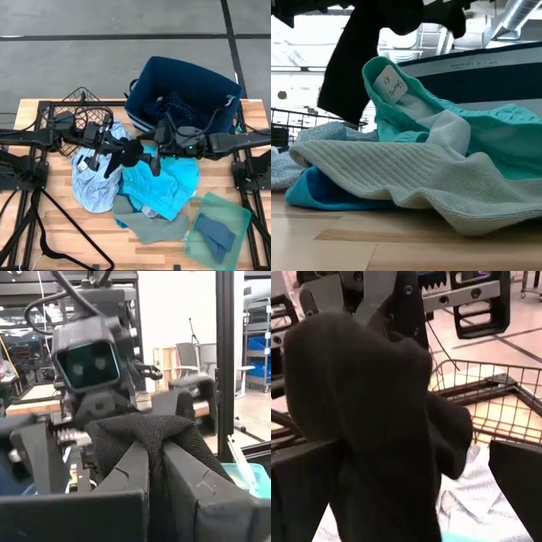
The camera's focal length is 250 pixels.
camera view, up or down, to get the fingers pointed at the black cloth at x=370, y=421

up

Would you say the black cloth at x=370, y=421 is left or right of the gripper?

left

